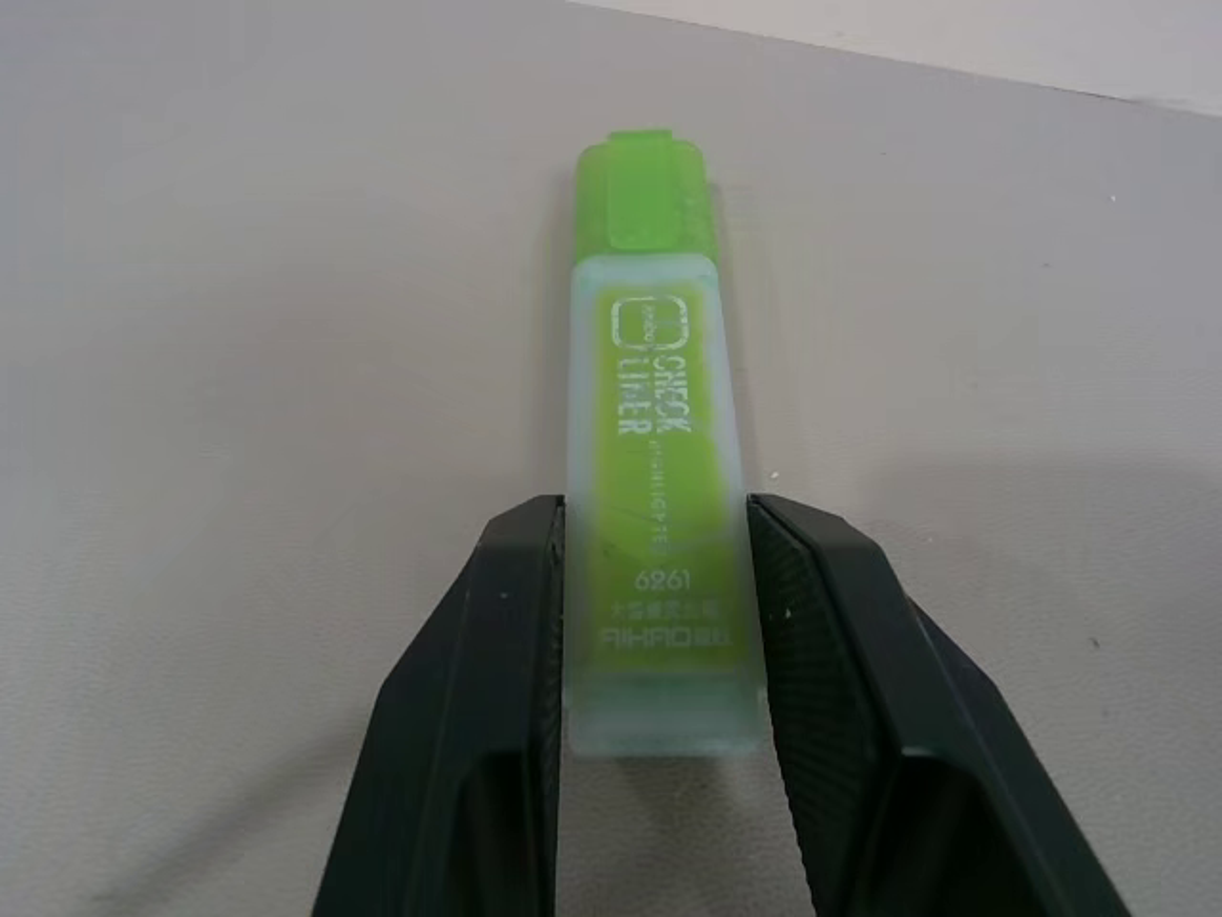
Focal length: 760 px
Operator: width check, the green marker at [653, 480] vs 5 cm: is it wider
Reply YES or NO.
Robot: NO
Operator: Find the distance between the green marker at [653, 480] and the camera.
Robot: Roughly 10 cm
